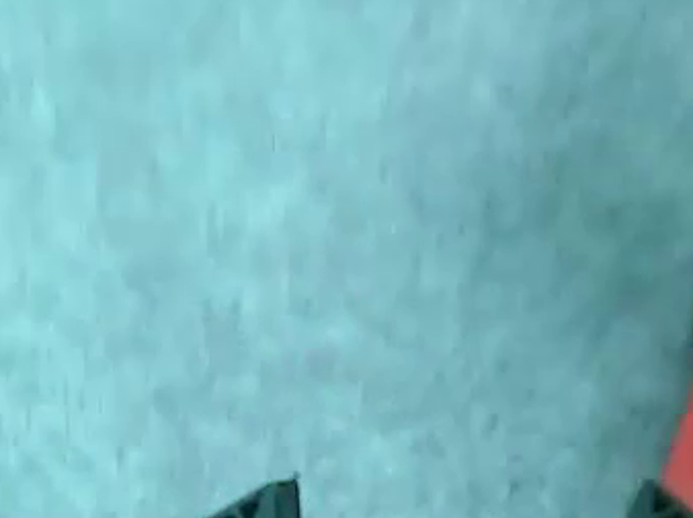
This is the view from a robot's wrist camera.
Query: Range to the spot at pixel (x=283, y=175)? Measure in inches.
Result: Around 12 in.
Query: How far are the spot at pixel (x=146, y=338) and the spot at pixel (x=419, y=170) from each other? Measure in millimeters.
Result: Around 101 mm.
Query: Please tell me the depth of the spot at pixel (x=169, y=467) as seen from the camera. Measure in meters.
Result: Around 0.28 m.
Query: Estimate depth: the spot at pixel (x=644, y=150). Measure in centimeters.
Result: Around 28 cm.
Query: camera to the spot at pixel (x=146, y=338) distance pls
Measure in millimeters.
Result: Around 295 mm.
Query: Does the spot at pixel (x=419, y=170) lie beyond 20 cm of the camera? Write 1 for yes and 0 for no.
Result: 1
